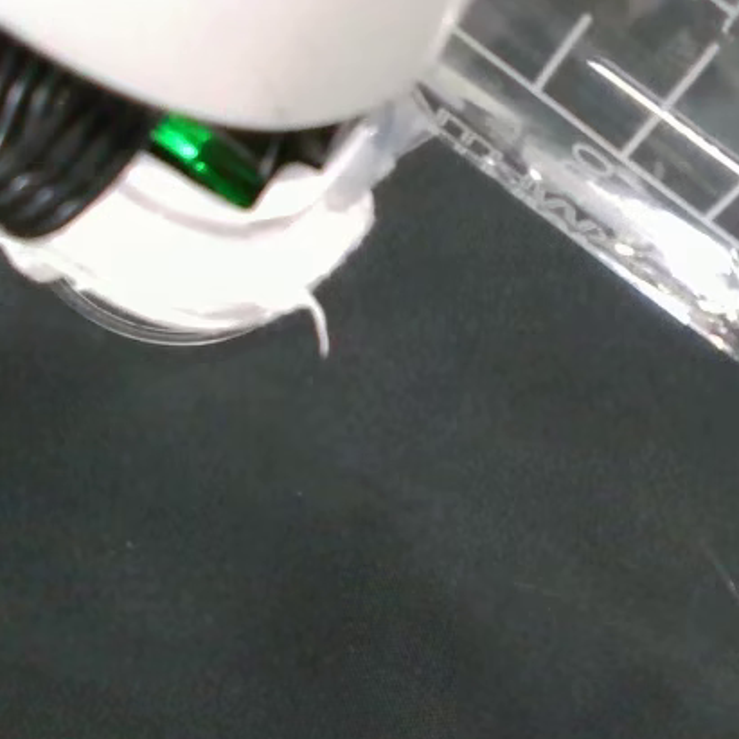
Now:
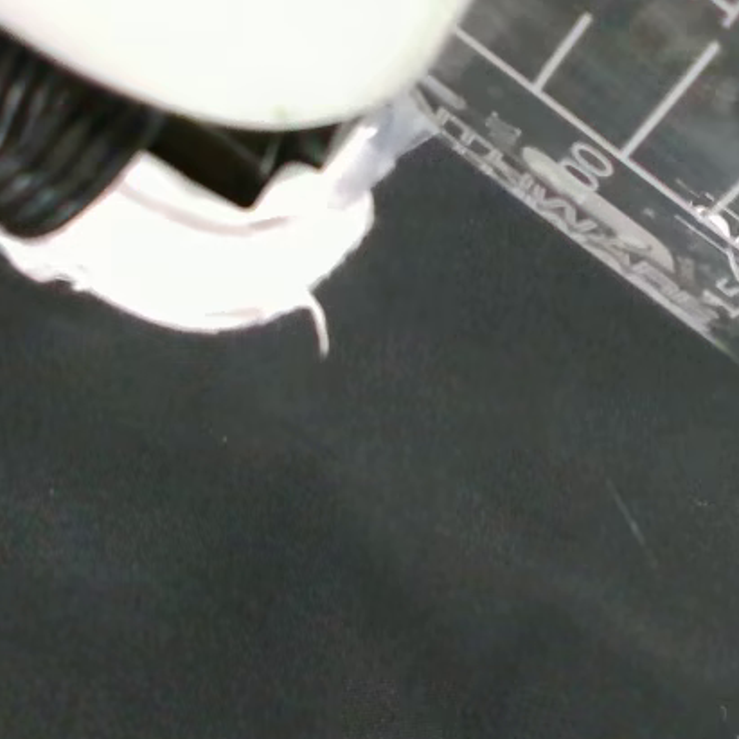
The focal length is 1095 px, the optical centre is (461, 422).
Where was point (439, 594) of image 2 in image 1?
[521, 653]
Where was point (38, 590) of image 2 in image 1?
[113, 643]
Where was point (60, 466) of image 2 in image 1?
[137, 520]
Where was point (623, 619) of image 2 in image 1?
[722, 684]
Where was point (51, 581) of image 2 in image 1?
[125, 634]
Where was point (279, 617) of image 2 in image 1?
[353, 674]
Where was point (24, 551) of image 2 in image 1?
[100, 603]
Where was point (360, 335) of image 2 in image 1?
[435, 390]
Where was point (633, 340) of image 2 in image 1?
[722, 391]
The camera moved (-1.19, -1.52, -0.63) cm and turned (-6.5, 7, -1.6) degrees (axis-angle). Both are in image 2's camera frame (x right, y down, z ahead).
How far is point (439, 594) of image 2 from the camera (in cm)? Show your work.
In image 1: (521, 653)
Lens distortion: small
Corrected for the turn = (521, 653) rotated by (6.5, -7, 1.6) degrees = (382, 525)
Shift in y = 525 - 594 = -69 px
Pixels from centre = 525 - 422 = 103 px
Depth = (focal length × move down - pixels from centre × move ahead) / shift = (1095 × (-1.52) - 103 × (-0.63)) / (-69) = (-1664.4 - (-64.89)) / (-69) = -1599.51 / (-69) = 23.2 cm
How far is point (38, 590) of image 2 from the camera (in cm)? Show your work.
In image 1: (113, 643)
Lens distortion: small
Corrected for the turn = (113, 643) rotated by (6.5, -7, 1.6) degrees = (-39, 511)
Shift in y = 511 - 590 = -79 px
Pixels from centre = 511 - 422 = 89 px
Depth = (focal length × move down - pixels from centre × move ahead) / shift = (1095 × (-1.52) - 89 × (-0.63)) / (-79) = (-1664.4 - (-56.07)) / (-79) = -1608.33 / (-79) = 20.4 cm
